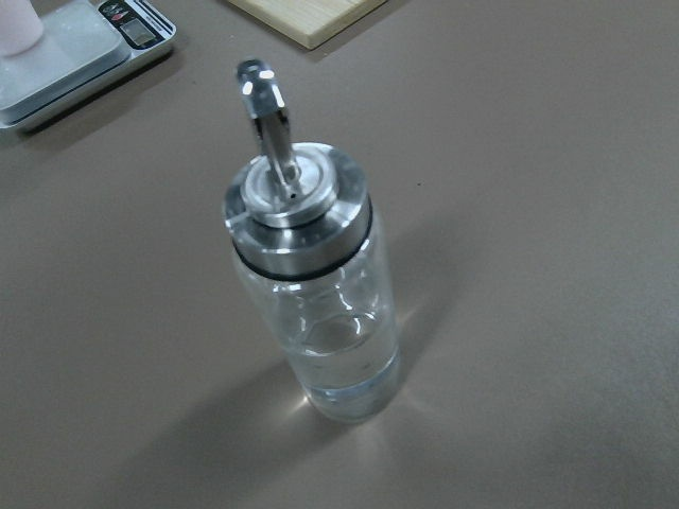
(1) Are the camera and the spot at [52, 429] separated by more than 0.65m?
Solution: no
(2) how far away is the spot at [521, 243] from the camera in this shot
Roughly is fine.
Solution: 0.33m
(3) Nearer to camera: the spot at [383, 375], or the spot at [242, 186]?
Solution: the spot at [242, 186]
